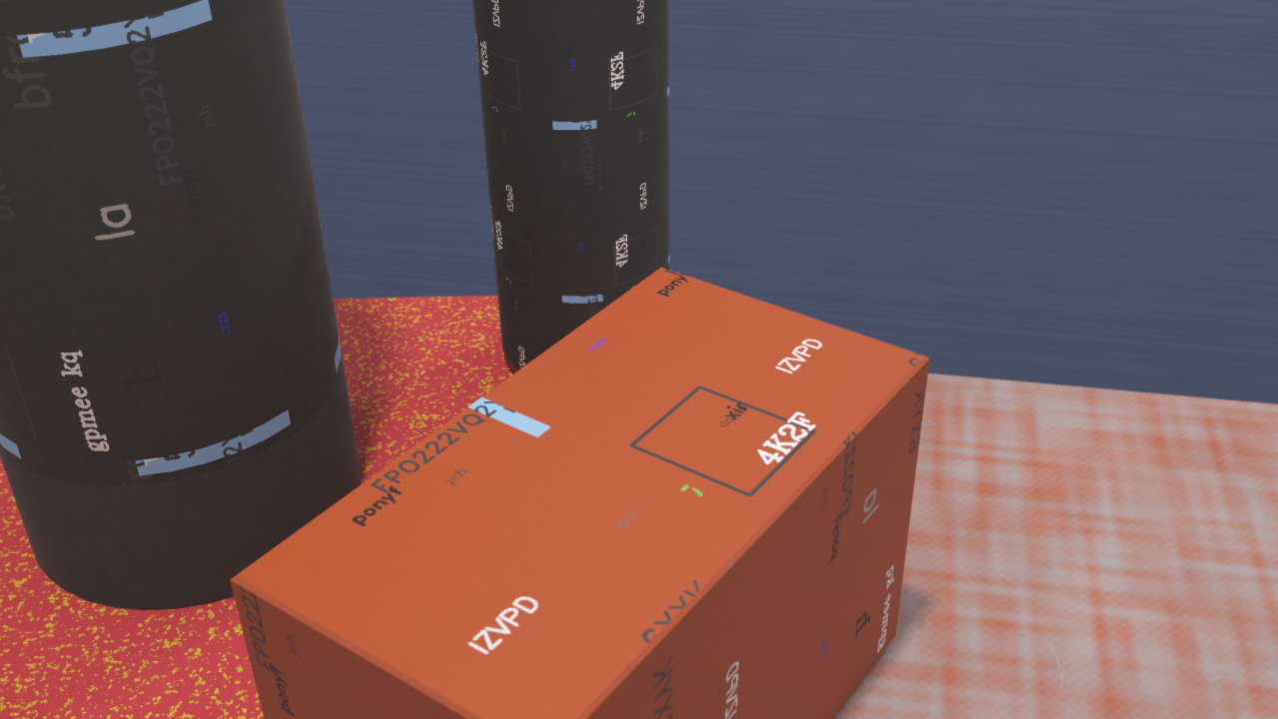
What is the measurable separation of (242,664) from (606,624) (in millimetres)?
141

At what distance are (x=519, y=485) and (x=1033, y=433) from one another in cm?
20.1

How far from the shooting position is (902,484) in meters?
0.294

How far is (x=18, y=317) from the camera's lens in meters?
0.293

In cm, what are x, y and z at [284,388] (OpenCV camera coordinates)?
(-8.5, 0.7, 32.6)

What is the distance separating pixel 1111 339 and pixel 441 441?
2.003ft

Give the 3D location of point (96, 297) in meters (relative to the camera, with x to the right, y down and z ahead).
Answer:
(-0.115, -0.013, 0.290)

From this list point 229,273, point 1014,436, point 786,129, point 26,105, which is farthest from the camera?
point 786,129

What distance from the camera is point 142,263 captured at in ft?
0.947

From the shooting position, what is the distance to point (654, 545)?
0.235m

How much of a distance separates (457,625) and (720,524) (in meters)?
0.050

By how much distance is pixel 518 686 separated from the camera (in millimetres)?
208

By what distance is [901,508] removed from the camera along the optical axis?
0.982 feet

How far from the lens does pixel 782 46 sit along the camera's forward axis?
726mm

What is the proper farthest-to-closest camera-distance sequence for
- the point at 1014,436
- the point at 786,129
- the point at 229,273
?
the point at 786,129 > the point at 1014,436 > the point at 229,273

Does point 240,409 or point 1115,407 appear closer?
point 240,409

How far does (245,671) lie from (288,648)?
0.101 metres

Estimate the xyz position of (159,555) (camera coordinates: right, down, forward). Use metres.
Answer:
(-0.116, 0.047, 0.330)

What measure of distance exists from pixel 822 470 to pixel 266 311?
138mm

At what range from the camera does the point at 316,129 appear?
0.807 meters

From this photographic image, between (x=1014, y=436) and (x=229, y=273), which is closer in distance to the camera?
(x=229, y=273)

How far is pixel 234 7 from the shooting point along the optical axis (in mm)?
280
